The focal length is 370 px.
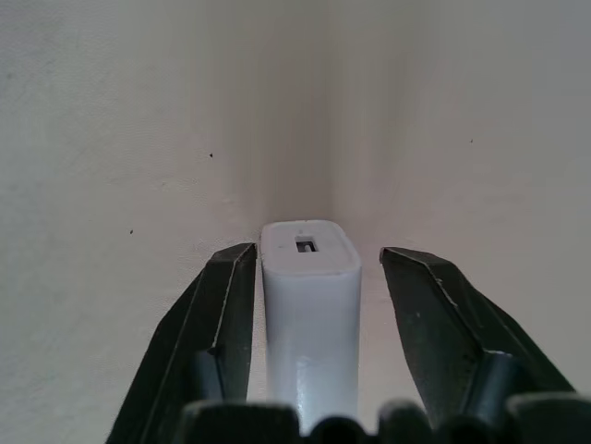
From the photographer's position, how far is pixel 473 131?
0.391ft

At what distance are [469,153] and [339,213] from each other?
0.158ft

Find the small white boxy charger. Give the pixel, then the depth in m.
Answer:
(310, 305), 0.085 m

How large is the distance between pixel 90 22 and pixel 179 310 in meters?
0.083

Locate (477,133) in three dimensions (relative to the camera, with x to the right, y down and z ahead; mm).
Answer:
(62, -29, 120)

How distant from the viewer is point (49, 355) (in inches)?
4.89

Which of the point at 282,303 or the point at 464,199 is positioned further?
the point at 464,199

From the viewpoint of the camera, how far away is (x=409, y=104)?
0.372 ft

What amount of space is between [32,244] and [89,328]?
33 millimetres

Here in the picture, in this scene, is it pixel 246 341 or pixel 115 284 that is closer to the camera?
pixel 246 341

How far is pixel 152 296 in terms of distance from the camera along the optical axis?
0.122 meters

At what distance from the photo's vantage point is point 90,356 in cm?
12.6

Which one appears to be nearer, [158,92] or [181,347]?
[181,347]

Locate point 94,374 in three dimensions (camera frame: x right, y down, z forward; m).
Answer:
(-0.070, 0.054, 0.129)

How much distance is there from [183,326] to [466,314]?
0.052 m

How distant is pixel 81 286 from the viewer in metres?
0.118

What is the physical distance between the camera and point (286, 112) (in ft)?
0.360

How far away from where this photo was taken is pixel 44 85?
0.100 meters
